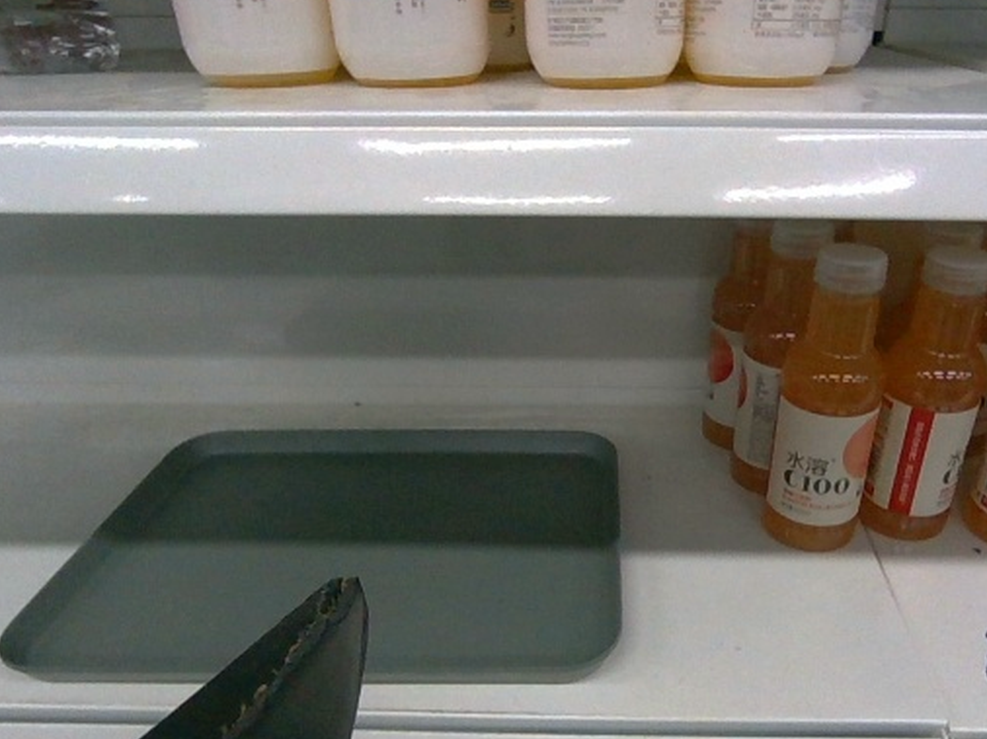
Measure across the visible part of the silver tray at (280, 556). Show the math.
Actual size ≈ 35.4 cm
Edge pixels: (73, 556), (619, 556)
Size in the image = 619 − 73 = 546 px
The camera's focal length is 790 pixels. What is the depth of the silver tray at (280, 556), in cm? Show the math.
Depth = focal length × actual size ÷ size in the image = 790 × 35.4 ÷ 546 = 51.2 cm
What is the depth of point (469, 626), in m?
0.455
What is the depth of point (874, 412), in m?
0.478
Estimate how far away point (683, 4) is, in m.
0.307
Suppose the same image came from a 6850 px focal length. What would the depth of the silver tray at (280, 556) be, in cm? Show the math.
Depth = focal length × actual size ÷ size in the image = 6850 × 35.4 ÷ 546 = 444.1 cm
